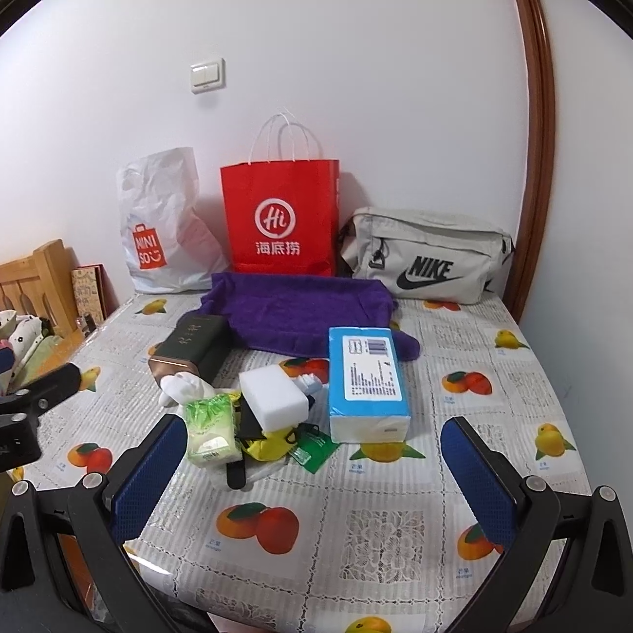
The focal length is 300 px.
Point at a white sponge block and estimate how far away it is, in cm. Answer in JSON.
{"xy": [279, 405], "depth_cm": 29.0}
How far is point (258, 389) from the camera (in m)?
0.31
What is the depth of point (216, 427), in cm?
28.7
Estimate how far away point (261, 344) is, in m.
0.47
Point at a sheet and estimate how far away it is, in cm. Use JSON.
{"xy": [377, 539], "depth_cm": 23.1}
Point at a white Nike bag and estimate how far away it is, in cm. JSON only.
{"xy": [434, 255], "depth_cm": 55.6}
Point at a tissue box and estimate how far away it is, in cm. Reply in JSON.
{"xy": [369, 405], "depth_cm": 31.0}
